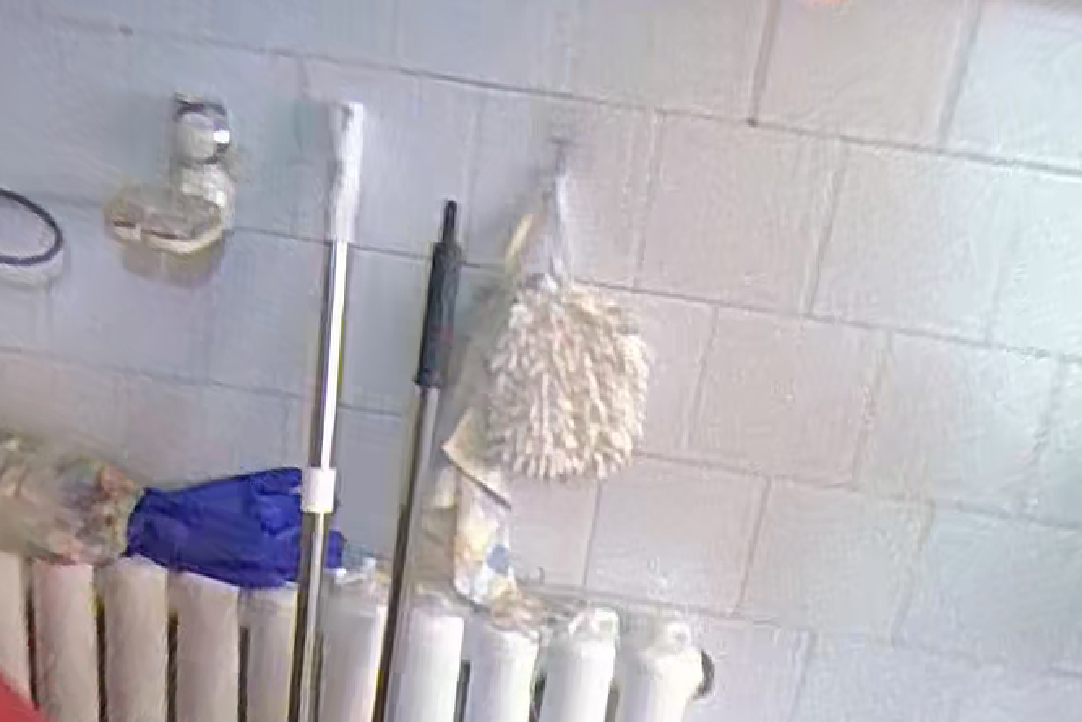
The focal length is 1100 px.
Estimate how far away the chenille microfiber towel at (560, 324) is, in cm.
94.5
